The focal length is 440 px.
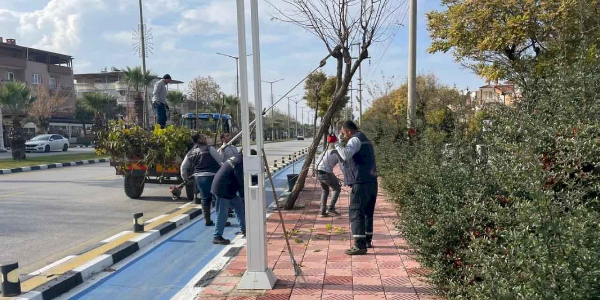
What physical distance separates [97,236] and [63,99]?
38622 millimetres

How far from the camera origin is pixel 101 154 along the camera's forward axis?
10266 mm

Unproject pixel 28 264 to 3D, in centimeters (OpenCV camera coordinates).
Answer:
(-344, 145, 555)

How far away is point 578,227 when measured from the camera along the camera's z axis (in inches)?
83.6

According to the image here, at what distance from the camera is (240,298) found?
419 centimetres

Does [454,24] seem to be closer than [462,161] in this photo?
No

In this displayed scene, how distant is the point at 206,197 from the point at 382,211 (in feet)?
11.1

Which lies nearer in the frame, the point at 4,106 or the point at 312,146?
the point at 312,146

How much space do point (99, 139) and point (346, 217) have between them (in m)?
6.01

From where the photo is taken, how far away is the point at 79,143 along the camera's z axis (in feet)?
147

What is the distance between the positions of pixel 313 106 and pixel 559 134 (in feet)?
53.2

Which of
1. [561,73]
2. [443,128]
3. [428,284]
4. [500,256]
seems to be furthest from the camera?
[443,128]

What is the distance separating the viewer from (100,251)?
589cm

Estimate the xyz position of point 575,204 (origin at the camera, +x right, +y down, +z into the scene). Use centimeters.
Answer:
(162, 32, 258)

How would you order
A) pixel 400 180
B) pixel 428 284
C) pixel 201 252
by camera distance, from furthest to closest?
pixel 400 180, pixel 201 252, pixel 428 284

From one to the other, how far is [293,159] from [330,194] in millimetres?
10049

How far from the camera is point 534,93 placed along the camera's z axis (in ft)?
13.0

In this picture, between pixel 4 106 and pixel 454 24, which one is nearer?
pixel 454 24

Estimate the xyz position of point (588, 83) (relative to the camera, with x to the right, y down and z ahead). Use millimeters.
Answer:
(2249, -521, 3414)

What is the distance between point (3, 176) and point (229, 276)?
49.0 feet

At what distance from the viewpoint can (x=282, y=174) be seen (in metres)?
17.2

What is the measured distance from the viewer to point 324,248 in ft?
19.2

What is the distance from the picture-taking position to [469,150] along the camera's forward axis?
4.58m
